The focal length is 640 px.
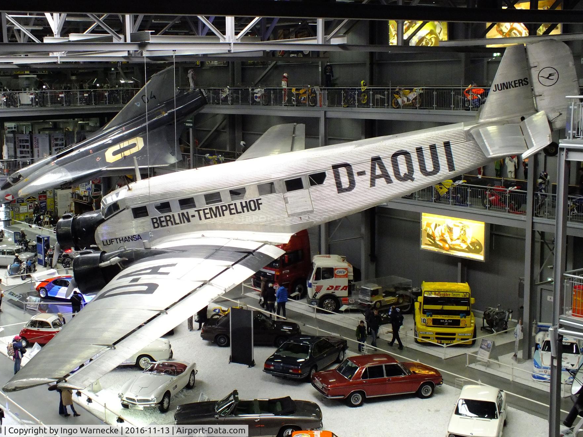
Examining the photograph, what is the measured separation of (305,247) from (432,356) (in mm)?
8950

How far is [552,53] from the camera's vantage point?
51.0 feet

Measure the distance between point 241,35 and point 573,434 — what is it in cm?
1335

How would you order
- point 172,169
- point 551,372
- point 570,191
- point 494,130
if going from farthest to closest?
point 172,169 > point 570,191 > point 494,130 > point 551,372

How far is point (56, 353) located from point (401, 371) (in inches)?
372

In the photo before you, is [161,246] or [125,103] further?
[125,103]

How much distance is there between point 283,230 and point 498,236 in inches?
452

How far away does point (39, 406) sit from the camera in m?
17.1

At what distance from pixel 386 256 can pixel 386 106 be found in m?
7.25

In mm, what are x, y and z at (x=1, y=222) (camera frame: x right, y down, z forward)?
(-19204, 273, 42512)

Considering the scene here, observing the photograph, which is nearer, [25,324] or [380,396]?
[380,396]

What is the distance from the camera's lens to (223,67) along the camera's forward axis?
39.5m

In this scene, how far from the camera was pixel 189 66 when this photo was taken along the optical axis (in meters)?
42.2

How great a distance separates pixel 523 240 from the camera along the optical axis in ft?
80.0

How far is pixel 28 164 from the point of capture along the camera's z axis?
3658cm

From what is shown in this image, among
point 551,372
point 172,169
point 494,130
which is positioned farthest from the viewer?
point 172,169

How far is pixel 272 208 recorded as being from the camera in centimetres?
1723

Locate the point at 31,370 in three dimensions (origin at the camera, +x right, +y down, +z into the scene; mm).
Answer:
(-4257, 2497, 10516)

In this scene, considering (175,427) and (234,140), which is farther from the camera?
(234,140)

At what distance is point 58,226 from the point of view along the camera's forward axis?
18377mm

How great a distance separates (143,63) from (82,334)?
105 ft

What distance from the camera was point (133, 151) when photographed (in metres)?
27.8

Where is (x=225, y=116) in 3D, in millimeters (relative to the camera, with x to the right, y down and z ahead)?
(-3969, -6075, 38465)
